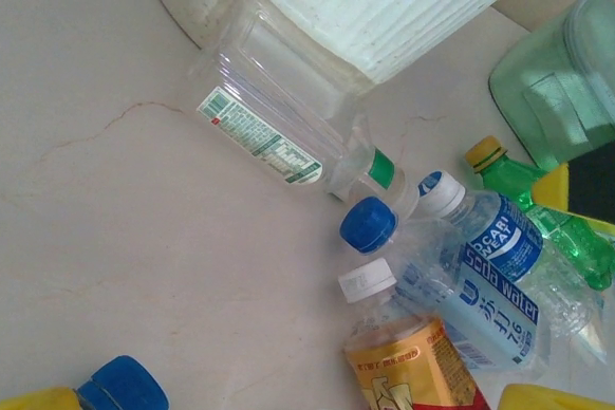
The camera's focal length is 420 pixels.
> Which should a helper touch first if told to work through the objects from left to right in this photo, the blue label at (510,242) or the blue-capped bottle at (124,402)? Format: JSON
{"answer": "the blue-capped bottle"}
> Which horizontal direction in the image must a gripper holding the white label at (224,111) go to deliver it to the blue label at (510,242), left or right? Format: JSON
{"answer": "right"}
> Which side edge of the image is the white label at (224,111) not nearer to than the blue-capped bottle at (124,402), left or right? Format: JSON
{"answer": "left"}
